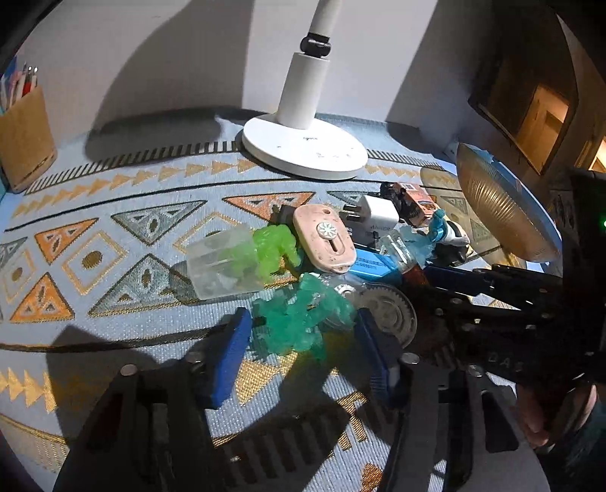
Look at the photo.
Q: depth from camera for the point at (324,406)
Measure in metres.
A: Maybe 0.104 metres.
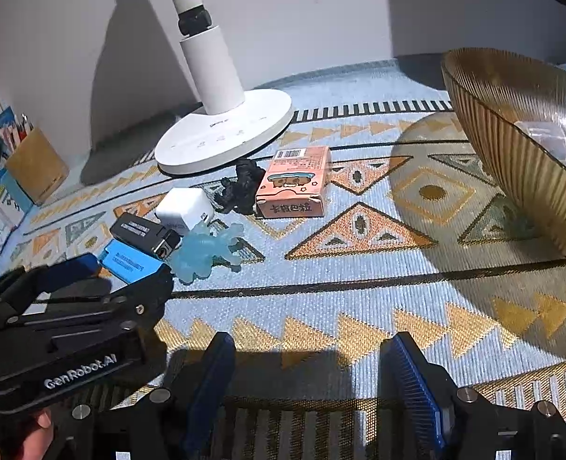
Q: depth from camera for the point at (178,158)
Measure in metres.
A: Maybe 0.258 metres.
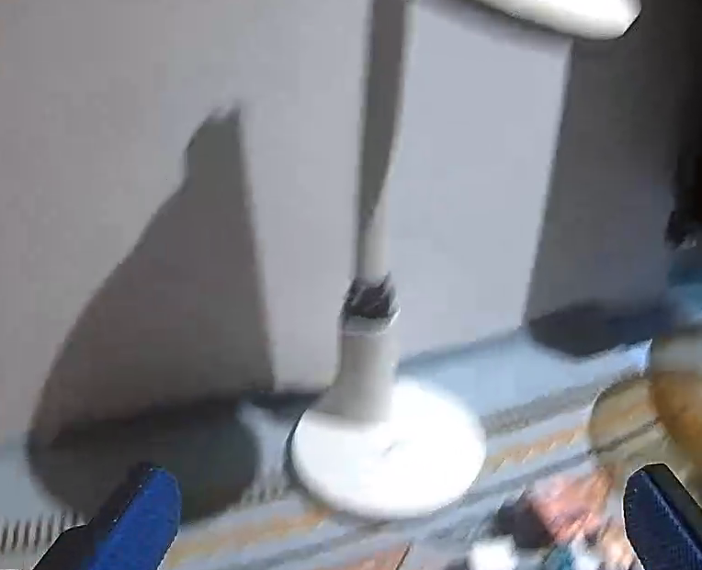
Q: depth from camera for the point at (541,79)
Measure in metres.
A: Maybe 0.461 metres.
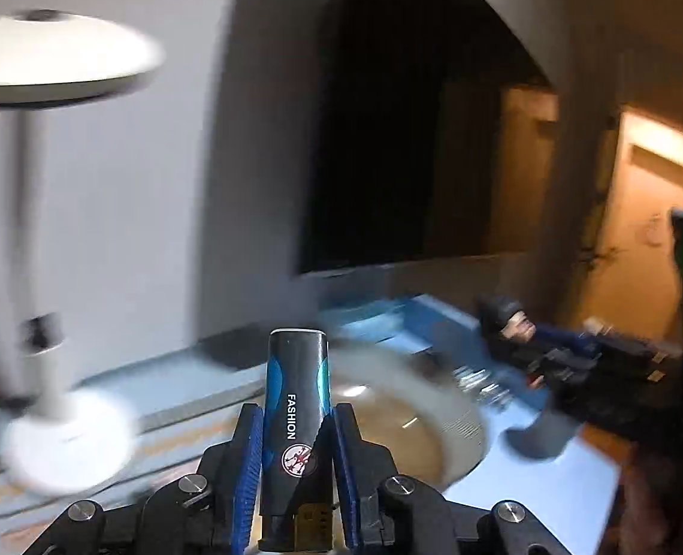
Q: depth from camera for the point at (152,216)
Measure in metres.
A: Maybe 0.388 metres.
